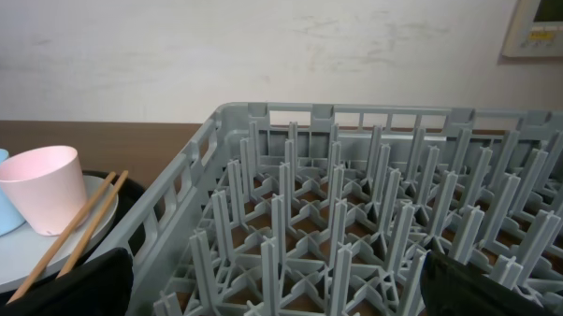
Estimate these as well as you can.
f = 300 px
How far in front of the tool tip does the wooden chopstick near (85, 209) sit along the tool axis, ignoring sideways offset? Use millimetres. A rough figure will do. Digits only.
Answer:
213
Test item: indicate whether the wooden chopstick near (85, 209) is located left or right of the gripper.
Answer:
left
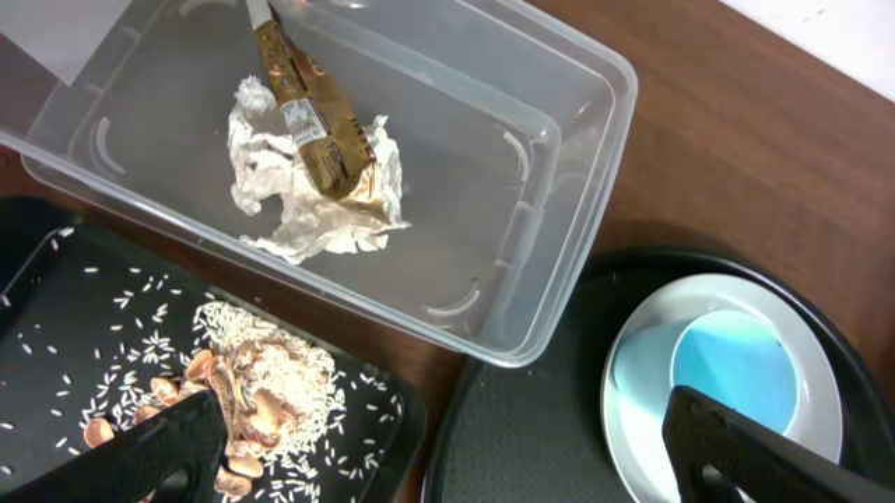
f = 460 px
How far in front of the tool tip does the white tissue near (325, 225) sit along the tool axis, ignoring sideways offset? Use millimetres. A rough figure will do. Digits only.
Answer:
173
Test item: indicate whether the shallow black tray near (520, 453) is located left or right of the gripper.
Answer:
right
